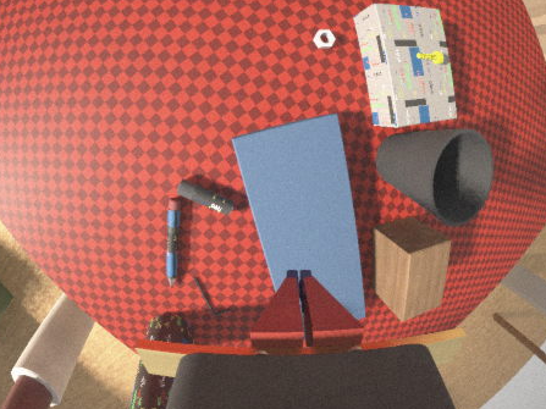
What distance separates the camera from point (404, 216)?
298 millimetres

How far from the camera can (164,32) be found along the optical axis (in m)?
0.20

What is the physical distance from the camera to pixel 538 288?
1.13 meters

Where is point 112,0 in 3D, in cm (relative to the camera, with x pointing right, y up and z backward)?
(-14.5, 18.4, -18.3)

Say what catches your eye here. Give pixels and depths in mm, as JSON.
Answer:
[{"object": "nut", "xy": [327, 36], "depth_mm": 225}, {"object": "hex key", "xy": [207, 300], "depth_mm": 280}, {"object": "block", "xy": [409, 266], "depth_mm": 229}, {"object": "box", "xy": [304, 204], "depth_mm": 243}, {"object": "battery", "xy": [205, 197], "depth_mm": 238}, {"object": "pen", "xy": [172, 239], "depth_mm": 247}]

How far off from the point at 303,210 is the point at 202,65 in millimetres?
153

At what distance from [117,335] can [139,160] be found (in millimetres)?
207

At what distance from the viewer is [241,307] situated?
0.29 metres

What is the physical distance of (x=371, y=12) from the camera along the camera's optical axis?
195mm

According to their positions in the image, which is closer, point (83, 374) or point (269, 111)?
point (269, 111)

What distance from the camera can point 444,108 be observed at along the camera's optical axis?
0.735ft

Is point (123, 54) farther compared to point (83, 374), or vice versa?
point (83, 374)

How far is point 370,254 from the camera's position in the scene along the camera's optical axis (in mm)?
304

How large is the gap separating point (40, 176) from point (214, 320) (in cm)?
23.8

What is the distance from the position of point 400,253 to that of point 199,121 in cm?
21.3

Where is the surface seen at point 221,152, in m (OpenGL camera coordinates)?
(-0.045, 0.046, -0.244)

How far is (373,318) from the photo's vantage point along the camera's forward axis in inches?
13.20
